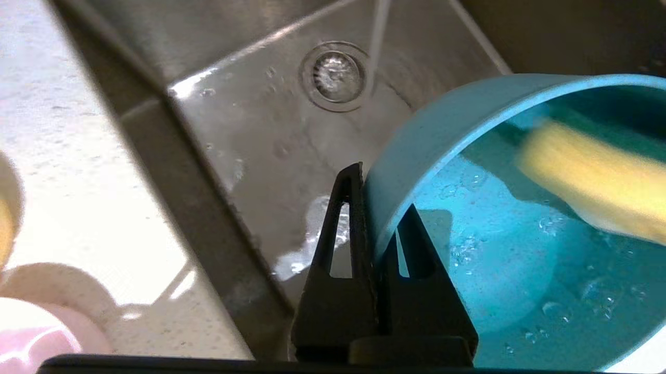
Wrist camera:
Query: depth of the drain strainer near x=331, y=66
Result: About 483 mm.
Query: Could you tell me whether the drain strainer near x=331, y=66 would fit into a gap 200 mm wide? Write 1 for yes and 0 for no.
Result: 1
